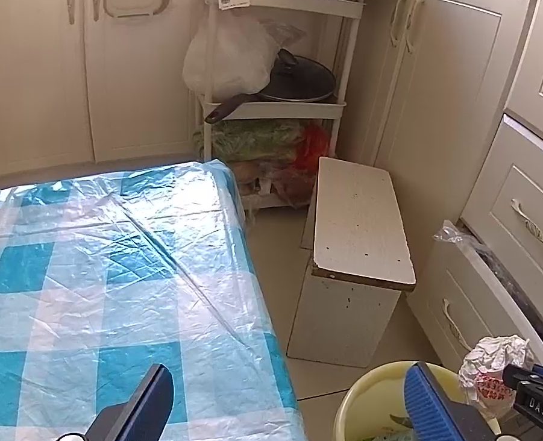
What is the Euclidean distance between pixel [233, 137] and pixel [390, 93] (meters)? 0.40 m.
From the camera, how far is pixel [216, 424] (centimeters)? 18 cm.
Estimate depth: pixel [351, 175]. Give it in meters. 0.79 m.
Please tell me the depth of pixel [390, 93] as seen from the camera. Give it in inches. 32 in.
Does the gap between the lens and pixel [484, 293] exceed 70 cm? No.
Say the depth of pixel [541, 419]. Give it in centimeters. 15 cm.
